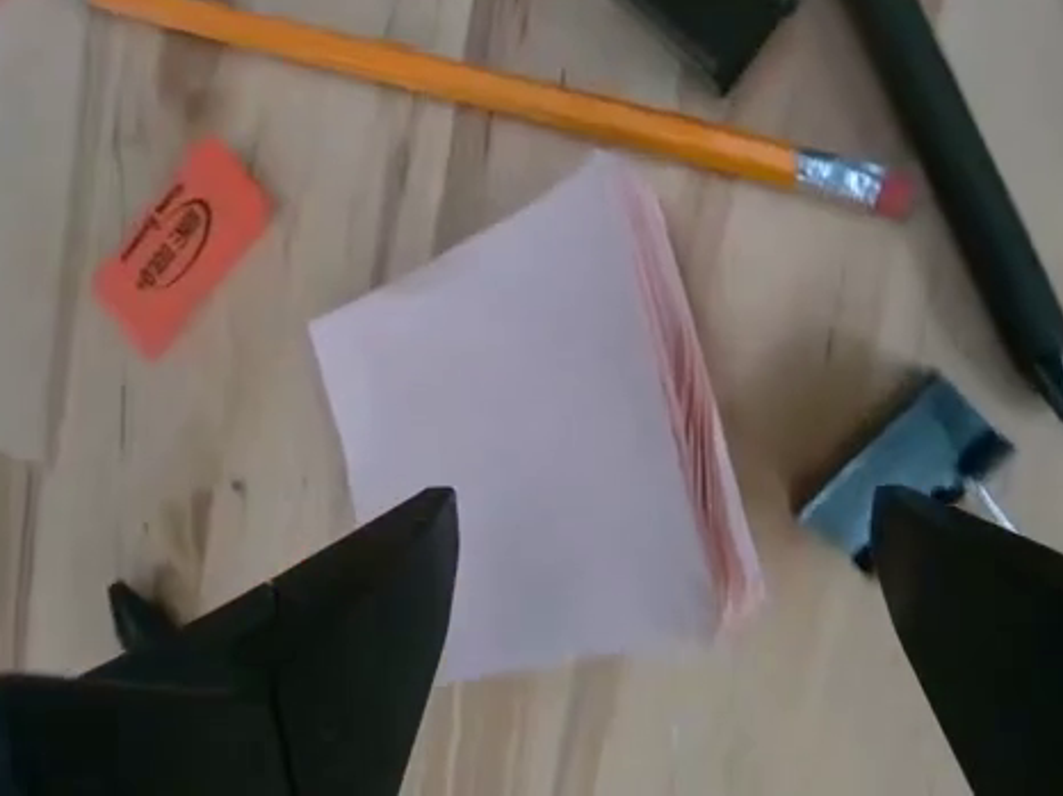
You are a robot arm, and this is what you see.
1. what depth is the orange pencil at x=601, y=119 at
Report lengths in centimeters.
The orange pencil at x=601, y=119 lies at roughly 13.6 centimeters from the camera.
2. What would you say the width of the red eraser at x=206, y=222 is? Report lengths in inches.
The true width of the red eraser at x=206, y=222 is 0.8 inches.
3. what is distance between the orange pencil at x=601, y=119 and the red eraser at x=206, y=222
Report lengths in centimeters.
Straight-line distance, the orange pencil at x=601, y=119 to the red eraser at x=206, y=222: 8.7 centimeters.
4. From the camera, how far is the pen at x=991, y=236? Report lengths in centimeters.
The depth of the pen at x=991, y=236 is 12.0 centimeters.
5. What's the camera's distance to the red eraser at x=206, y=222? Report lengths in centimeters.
The red eraser at x=206, y=222 sits 15.5 centimeters from the camera.
